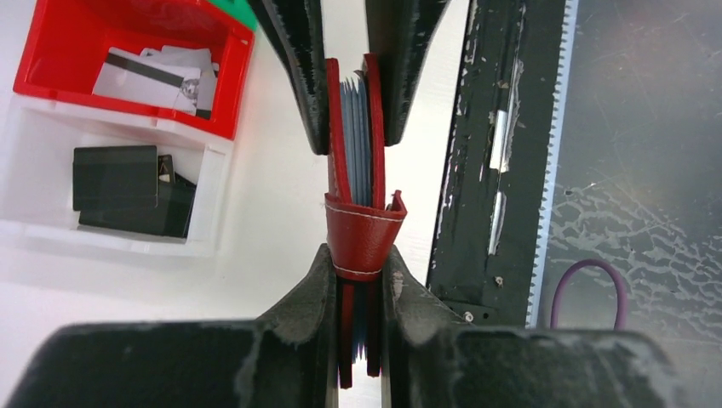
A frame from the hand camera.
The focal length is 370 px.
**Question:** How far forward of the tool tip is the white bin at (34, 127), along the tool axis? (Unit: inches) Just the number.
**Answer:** 7.4

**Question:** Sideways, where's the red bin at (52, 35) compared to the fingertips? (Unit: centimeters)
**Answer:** 28.8 left

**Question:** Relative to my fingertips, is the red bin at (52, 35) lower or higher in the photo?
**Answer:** higher

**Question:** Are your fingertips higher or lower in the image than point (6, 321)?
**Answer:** higher

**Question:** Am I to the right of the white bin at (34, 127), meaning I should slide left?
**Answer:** yes

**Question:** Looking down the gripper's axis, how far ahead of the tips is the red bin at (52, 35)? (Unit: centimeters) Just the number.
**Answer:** 25.8

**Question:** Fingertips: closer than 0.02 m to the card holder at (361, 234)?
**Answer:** no

